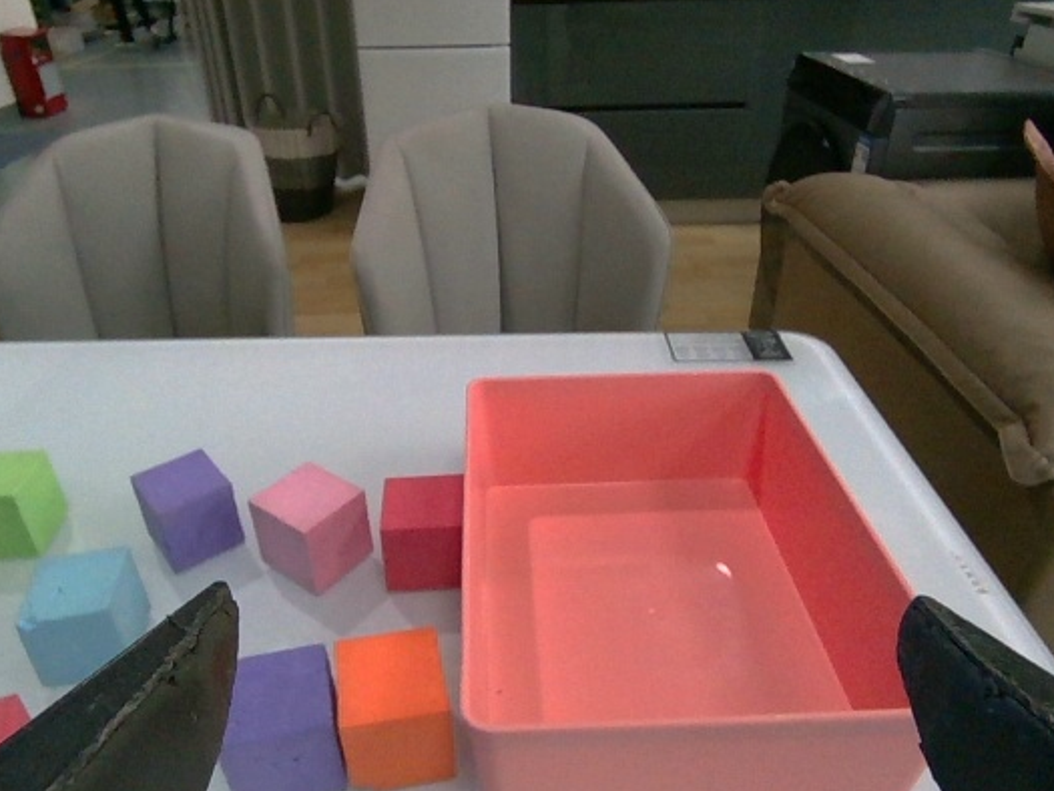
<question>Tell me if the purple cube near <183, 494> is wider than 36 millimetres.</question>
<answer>yes</answer>
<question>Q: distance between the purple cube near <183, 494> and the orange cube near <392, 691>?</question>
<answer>~254 millimetres</answer>
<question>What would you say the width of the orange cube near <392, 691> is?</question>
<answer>That'd be about 58 millimetres.</answer>
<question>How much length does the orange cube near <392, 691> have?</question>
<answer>Somewhere around 85 millimetres.</answer>
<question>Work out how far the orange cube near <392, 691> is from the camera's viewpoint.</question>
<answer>The orange cube near <392, 691> sits about 436 millimetres away.</answer>
